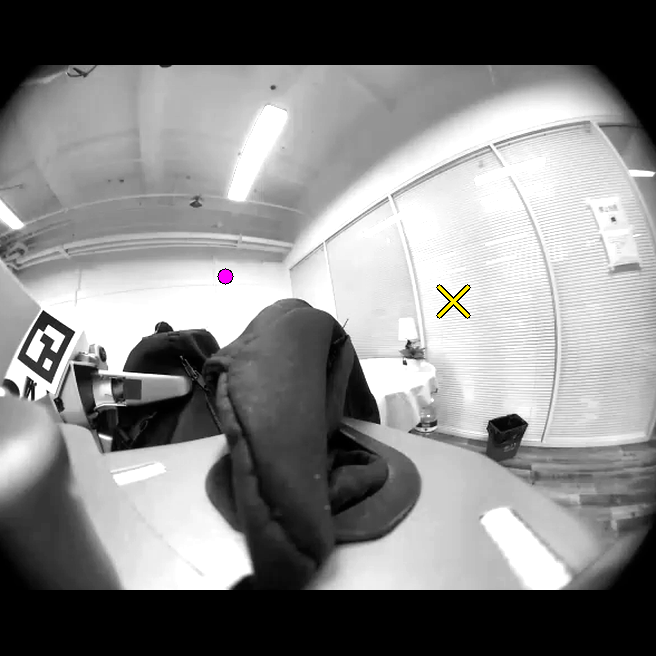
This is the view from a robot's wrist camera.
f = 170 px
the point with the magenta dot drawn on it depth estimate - 9 feet
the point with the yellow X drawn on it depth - 4 feet
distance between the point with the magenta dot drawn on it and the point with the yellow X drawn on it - 11 feet
